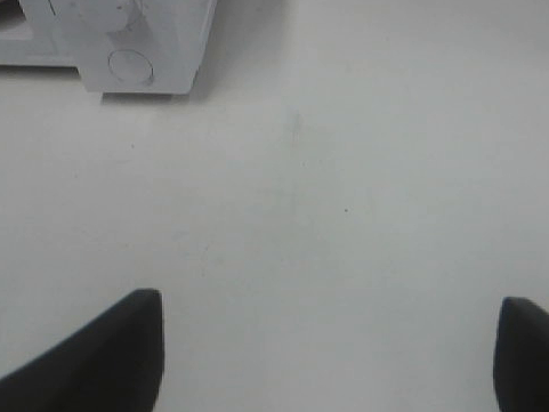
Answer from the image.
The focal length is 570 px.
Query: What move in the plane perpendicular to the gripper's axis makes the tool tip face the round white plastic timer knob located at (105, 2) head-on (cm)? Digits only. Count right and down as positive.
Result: (-16.0, -4.7)
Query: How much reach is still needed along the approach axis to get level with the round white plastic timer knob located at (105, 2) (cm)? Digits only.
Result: 33.7
